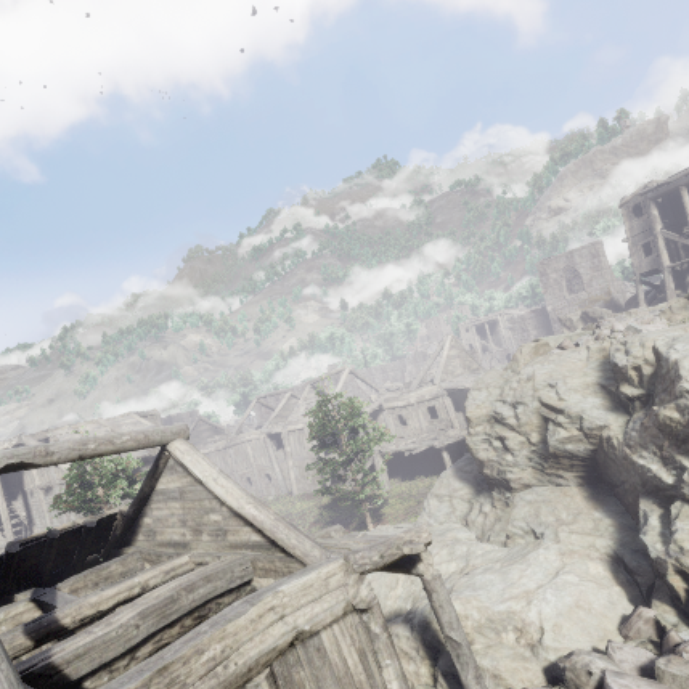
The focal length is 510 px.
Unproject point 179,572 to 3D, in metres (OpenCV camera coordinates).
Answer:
(-3.53, 4.90, 10.36)

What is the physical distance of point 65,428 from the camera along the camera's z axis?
32.1m

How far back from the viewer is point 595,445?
14.2 metres

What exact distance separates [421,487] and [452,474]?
38.5ft

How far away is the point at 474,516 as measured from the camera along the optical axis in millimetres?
17516

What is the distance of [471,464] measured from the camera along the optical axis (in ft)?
65.9

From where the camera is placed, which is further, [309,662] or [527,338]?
[527,338]

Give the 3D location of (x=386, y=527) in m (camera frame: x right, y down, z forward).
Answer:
(1.72, 7.75, 20.78)

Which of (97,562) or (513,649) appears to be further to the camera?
(97,562)

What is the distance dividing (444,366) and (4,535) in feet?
95.5

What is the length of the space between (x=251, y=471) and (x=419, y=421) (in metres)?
17.4

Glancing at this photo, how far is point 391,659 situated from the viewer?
8.01m

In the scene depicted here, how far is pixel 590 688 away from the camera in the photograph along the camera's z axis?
8978mm

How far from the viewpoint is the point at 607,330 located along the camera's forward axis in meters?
16.9

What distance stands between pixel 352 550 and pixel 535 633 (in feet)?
18.6

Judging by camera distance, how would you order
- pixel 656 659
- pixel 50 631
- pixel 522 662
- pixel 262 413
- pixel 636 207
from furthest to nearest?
pixel 262 413, pixel 636 207, pixel 522 662, pixel 656 659, pixel 50 631

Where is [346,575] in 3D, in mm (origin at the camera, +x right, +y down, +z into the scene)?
(18, 3782, 7963)

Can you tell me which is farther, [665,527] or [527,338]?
[527,338]

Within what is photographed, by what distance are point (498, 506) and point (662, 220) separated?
99.2ft

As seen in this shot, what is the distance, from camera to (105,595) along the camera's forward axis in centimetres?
927

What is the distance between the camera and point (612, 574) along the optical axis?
12.3 m

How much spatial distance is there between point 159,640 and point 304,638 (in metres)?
2.66

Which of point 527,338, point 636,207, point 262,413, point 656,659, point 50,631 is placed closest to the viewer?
point 50,631
